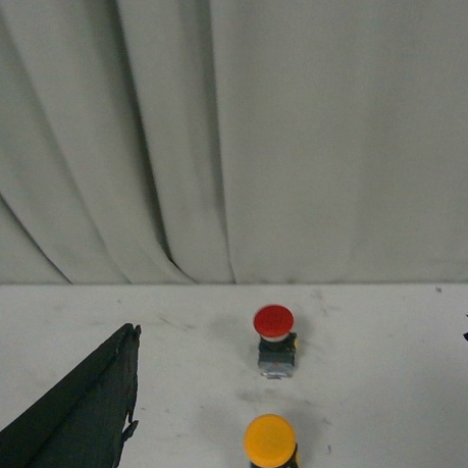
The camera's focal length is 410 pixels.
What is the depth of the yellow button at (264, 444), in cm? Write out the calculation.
Physical span ≈ 3.7 cm
Opposite edges: (244, 444), (297, 444)
Span in pixels = 297 − 244 = 53 px
Depth = focal length × physical span ÷ span in pixels = 410 × 3.7 ÷ 53 = 28.6 cm
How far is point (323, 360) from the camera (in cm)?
41.8
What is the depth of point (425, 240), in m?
0.435
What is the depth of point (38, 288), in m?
0.538
